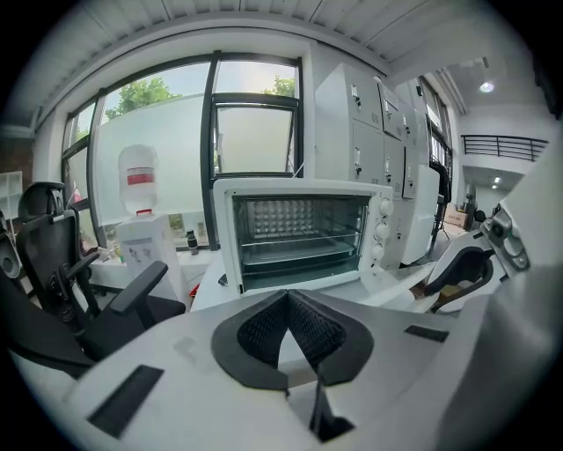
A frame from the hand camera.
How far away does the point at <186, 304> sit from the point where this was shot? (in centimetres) 85.6 cm
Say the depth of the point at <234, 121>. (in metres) 1.090 m
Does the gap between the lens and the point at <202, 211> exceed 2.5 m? Nope
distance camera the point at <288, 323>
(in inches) 3.7 in
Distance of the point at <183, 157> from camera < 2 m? Yep
